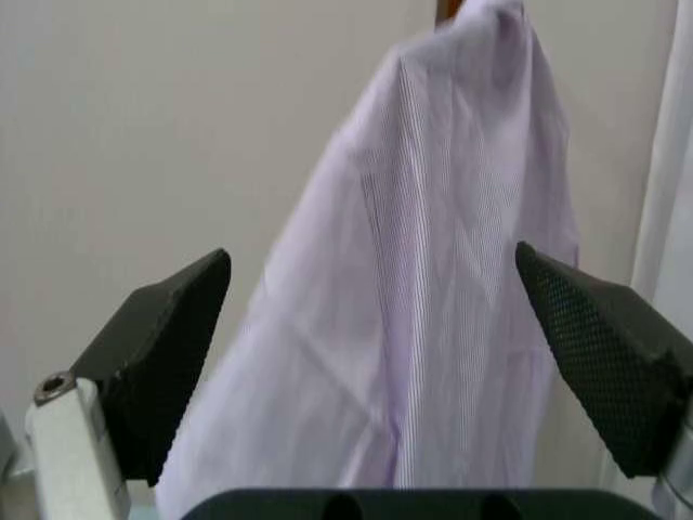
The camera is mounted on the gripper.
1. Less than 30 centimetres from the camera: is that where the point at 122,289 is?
Nope
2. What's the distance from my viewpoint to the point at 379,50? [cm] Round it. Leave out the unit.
52
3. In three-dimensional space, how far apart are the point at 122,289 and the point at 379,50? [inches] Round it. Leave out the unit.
18
